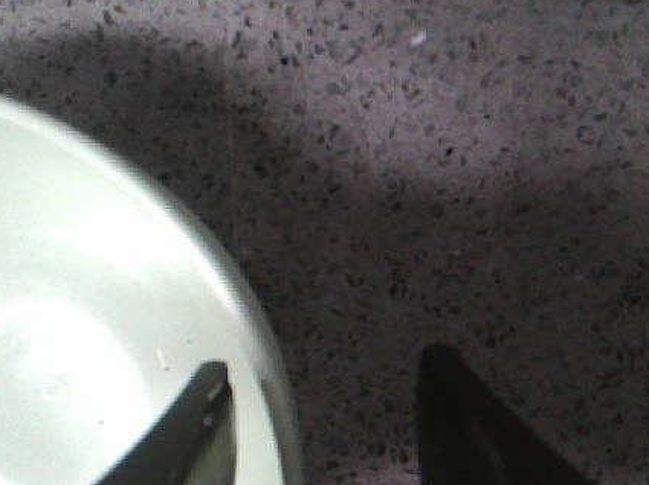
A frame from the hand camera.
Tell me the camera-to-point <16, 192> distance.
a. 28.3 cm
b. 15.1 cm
b. 15.1 cm

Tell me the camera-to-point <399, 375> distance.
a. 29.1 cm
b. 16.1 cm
b. 16.1 cm

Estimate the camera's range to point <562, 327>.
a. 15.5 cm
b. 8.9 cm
a. 15.5 cm

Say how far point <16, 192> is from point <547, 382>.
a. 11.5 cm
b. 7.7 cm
a. 11.5 cm

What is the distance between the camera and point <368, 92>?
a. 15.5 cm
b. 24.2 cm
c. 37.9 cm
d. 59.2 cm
a. 15.5 cm

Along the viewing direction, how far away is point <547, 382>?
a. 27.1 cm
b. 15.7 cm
b. 15.7 cm

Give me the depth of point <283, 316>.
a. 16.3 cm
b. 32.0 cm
a. 16.3 cm

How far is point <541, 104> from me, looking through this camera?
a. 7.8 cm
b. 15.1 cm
b. 15.1 cm

